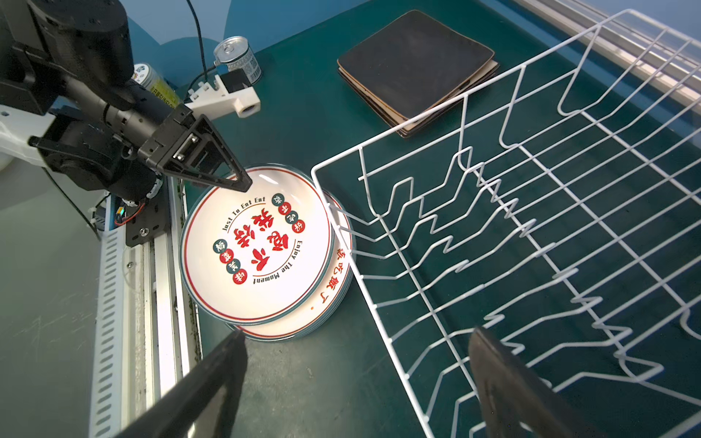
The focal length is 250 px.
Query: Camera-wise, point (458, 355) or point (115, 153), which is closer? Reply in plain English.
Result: The closer one is point (458, 355).
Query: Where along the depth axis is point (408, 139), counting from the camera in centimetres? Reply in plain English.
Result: Point (408, 139) sits about 41.0 cm away.
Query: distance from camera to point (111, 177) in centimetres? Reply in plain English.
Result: I'd estimate 37.1 cm.
